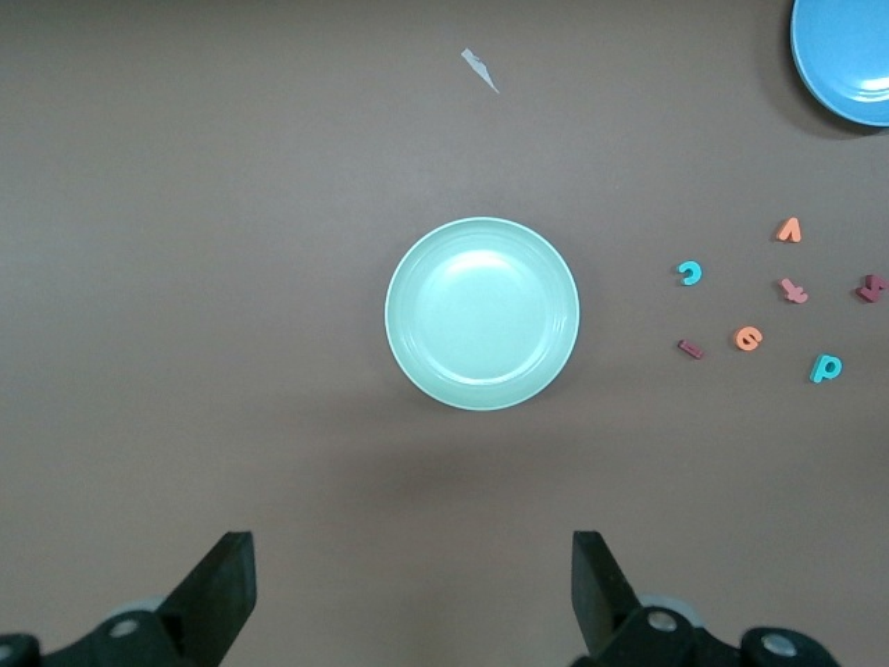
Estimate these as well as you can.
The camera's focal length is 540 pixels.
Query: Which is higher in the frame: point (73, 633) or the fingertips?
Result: In the frame, the fingertips appear higher than point (73, 633).
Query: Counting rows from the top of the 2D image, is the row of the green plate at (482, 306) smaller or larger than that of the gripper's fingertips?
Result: The row number is smaller for the green plate at (482, 306).
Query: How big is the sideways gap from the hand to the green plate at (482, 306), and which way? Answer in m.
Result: That's 0.045 metres right.
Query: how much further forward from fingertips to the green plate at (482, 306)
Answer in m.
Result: Still 0.408 metres.
